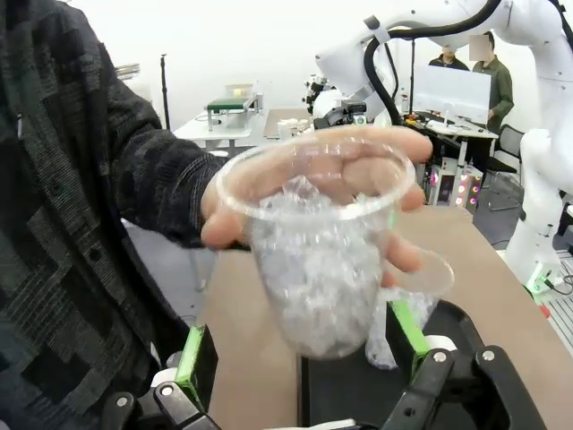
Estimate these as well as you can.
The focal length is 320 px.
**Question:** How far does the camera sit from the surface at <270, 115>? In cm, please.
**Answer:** Around 241.4 centimetres.

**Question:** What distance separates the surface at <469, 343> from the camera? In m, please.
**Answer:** Around 0.397 metres.

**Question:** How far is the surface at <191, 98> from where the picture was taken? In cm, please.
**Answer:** Around 316.5 centimetres.

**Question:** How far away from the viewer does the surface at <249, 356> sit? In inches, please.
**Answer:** Around 15.8 inches.

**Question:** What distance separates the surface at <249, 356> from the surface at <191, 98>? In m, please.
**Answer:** Around 3.272 metres.

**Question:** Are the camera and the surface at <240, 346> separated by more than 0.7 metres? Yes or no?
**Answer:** No.

